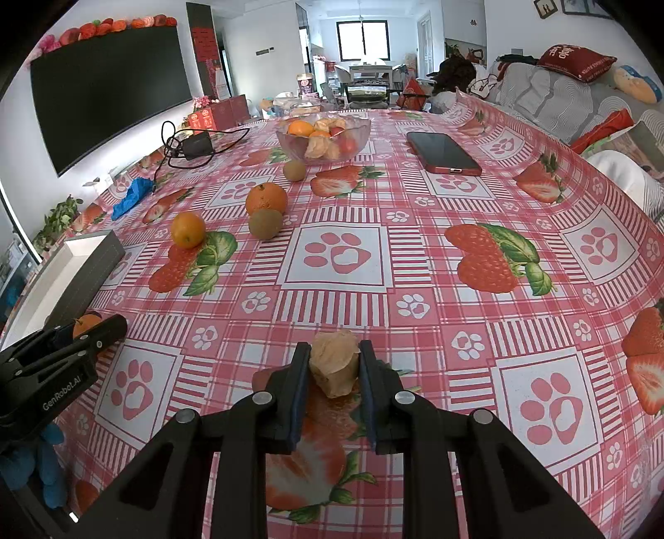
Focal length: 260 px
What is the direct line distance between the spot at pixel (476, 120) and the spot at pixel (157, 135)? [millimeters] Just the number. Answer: 2714
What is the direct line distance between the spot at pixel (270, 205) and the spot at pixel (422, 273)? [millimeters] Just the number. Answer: 134
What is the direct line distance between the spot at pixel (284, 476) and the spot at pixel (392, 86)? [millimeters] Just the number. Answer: 5986
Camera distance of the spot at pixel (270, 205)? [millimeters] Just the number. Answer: 205
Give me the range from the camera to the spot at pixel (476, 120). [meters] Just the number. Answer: 0.385
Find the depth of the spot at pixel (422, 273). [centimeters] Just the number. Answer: 16.3
